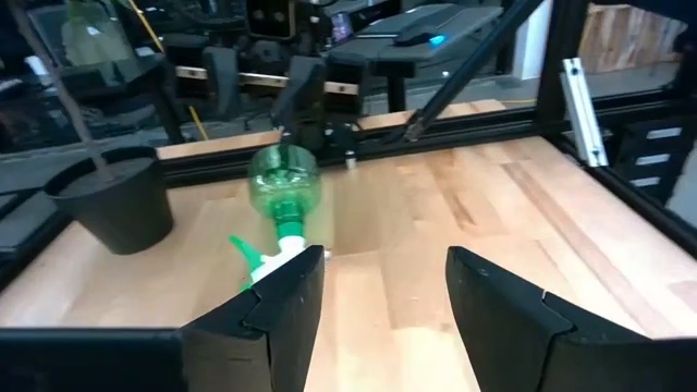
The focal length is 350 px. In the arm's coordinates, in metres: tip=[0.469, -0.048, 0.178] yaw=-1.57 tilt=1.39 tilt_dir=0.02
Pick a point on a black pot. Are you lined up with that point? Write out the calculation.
Black pot: pixel (114, 200)
Spot straight below the gripper: below the picture
Gap right in the picture ≈ -0.278 m
Gap up in the picture ≈ 0.240 m
Picture right, in the arm's axes = (cos(yaw), sin(yaw)) = (cos(-1.57), sin(-1.57)) = (0.001, -1.000)
Picture up, in the arm's axes = (-sin(yaw), cos(yaw)) = (1.000, 0.001)
Move = gap right × picture right + gap up × picture up = -0.278 × (0.001, -1.000) + 0.240 × (1.000, 0.001) = (0.240, 0.278) m
Target = tip + move = (0.469, -0.048) + (0.240, 0.278) = (0.709, 0.230) m
Length of the move = √(0.240² + 0.278²) = 0.367 m
Lined up (within 0.02 m)? 0.367 ≥ 0.02, so no
